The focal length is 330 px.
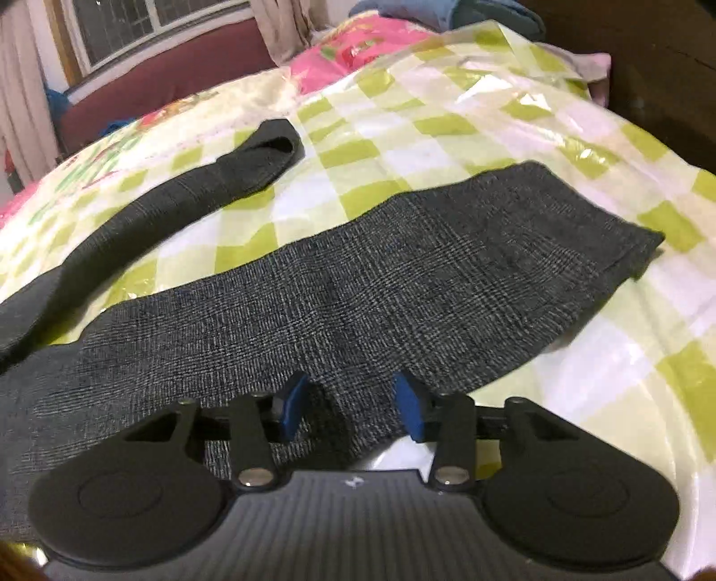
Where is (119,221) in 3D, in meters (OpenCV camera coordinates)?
(-0.227, -0.077, 0.254)

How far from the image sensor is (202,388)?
16.5 cm

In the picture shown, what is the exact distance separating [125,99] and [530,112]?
227.9 cm

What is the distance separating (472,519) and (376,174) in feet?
0.95

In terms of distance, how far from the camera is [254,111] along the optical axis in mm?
538

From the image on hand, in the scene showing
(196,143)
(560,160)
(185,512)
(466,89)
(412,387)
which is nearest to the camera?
(185,512)

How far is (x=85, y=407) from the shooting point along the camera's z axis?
0.15 metres

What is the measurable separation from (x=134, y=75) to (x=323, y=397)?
2.35 m

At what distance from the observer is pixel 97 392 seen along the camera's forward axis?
0.16 m

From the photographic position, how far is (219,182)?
0.31m

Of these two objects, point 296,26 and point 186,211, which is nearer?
point 186,211

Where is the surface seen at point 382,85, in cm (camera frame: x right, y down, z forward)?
(4.0, -33.0, 43.1)

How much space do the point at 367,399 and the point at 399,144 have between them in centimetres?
27.8

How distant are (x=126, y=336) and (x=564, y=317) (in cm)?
26.6

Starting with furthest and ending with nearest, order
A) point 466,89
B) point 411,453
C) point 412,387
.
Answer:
point 466,89 → point 411,453 → point 412,387

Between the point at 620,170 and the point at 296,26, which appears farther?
the point at 296,26

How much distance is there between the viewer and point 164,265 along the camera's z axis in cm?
25.6

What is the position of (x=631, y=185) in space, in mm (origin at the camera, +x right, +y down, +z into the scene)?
(254, -108, 215)

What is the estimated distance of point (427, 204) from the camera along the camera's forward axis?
205mm

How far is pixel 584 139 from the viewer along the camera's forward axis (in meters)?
0.26

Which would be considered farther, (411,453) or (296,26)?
(296,26)

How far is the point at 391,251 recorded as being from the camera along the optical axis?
0.19m

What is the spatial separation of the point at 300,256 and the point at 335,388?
8.4 cm
